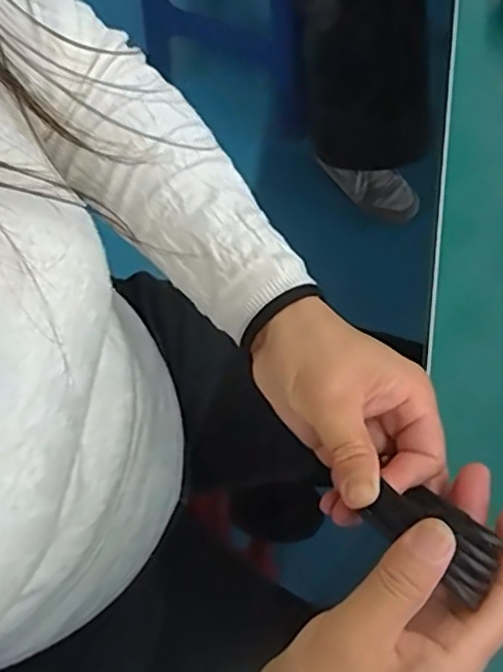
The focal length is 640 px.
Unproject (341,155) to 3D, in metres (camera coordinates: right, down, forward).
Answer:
(0.155, -0.306, 1.088)

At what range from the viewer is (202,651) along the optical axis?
1.467 ft

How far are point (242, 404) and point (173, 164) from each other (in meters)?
0.25

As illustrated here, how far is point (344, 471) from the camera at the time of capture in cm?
27.9

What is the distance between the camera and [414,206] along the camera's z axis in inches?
44.26

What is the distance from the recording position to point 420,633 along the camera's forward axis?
23.7 cm

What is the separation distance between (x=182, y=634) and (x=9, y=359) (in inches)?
12.24

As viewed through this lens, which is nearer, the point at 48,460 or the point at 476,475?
the point at 48,460

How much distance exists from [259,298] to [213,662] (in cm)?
27.3

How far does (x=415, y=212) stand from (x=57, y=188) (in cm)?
97.1

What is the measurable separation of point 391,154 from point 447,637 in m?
0.87

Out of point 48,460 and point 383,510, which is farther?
point 383,510

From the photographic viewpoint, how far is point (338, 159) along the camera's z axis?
3.606ft

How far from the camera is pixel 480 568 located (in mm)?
237

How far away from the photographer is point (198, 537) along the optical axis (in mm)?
554

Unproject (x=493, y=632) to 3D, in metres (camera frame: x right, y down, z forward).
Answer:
(0.092, 0.113, 0.235)

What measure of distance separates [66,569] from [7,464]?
0.14 m

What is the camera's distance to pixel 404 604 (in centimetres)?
22.7

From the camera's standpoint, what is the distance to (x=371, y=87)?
94.6cm

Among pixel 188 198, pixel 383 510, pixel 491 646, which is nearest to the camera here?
pixel 491 646

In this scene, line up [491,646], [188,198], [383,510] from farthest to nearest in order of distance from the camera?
[188,198]
[383,510]
[491,646]

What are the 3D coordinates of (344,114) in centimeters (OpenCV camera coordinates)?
(14.7, -34.4, 99.8)

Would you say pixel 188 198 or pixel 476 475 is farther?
pixel 188 198
